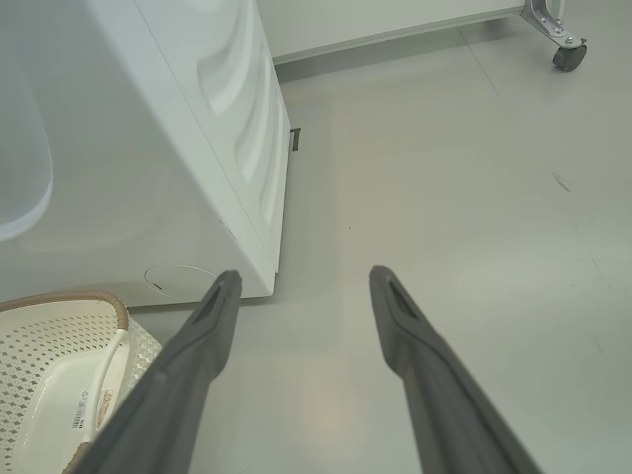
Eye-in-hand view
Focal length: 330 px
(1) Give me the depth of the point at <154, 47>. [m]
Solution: roughly 0.232 m
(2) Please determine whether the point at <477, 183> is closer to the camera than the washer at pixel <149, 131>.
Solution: no
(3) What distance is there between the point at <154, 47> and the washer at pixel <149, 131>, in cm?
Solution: roughly 6.1 cm
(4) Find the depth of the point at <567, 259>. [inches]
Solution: roughly 17.4 in
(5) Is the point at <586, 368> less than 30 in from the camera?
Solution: yes
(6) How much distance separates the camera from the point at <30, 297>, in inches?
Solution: roughly 15.6 in
